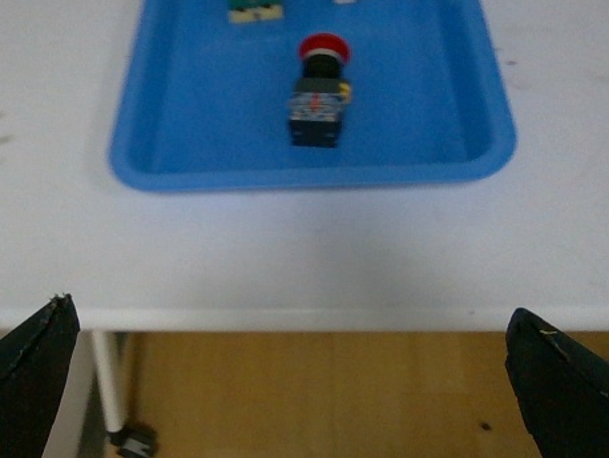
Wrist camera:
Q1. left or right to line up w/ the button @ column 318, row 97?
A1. Right, I think.

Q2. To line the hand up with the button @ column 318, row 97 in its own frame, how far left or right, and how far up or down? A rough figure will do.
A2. The gripper should go 0.05 metres right and 0.06 metres down.

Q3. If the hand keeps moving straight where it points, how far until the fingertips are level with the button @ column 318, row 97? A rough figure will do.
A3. 0.27 metres forward.

